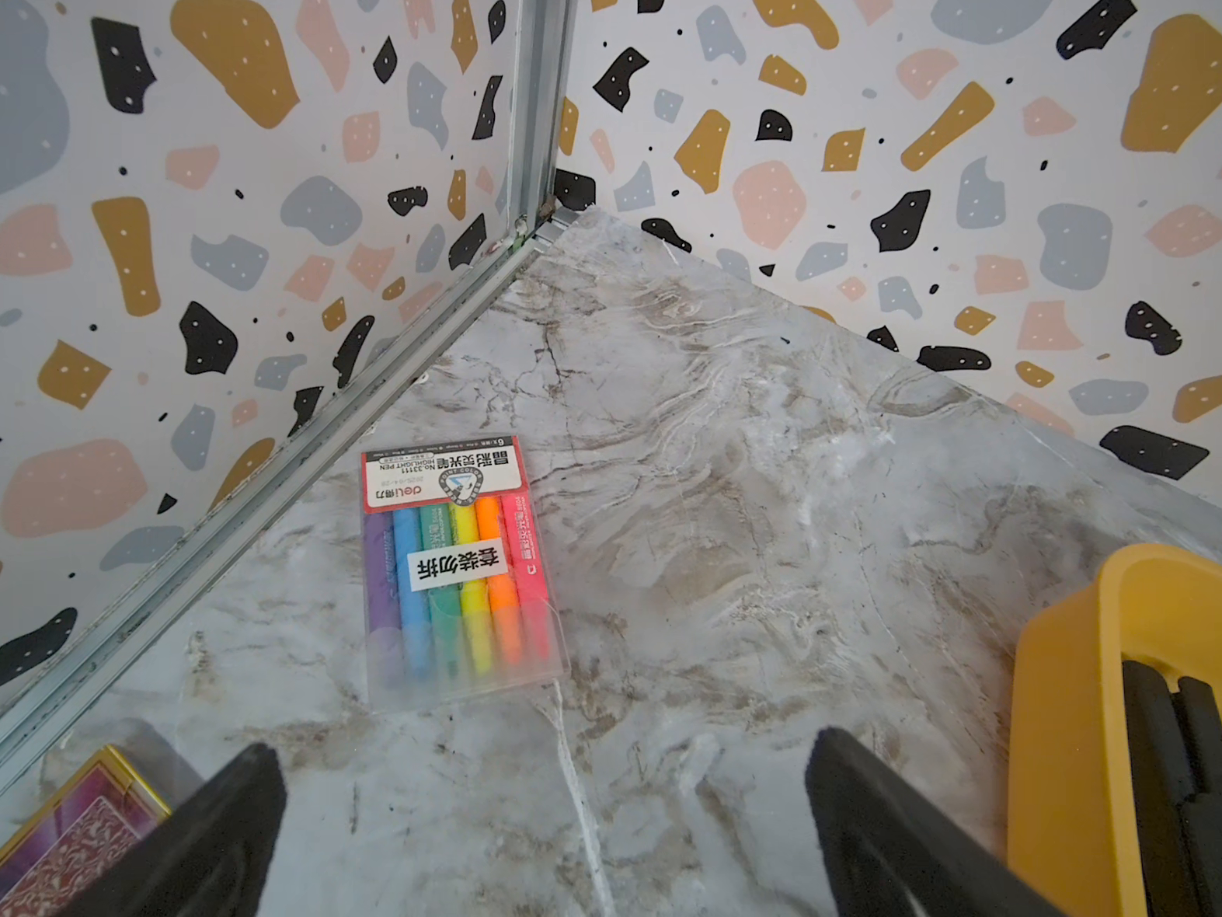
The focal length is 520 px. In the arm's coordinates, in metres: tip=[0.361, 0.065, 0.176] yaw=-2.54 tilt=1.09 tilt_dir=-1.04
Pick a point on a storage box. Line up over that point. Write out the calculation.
Storage box: at (1091, 670)
Going straight down, the gripper lands at: (489, 822)
Offset right in the picture: about 0.252 m
Offset up in the picture: about 0.049 m
Picture right, in the arm's axes = (cos(yaw), sin(yaw)) = (cos(-2.54), sin(-2.54)) = (-0.824, -0.566)
Picture up, in the arm's axes = (-sin(yaw), cos(yaw)) = (0.566, -0.824)
Move = offset right * picture right + offset up * picture up = 0.252 * (-0.824, -0.566) + 0.049 * (0.566, -0.824) = (-0.180, -0.183) m
New position = tip + move = (0.361, 0.065) + (-0.180, -0.183) = (0.181, -0.118) m
Length of the move = sqrt((-0.180)^2 + (-0.183)^2) = 0.257 m
Already lined up (within 0.02 m)? 0.257 >= 0.02, so no
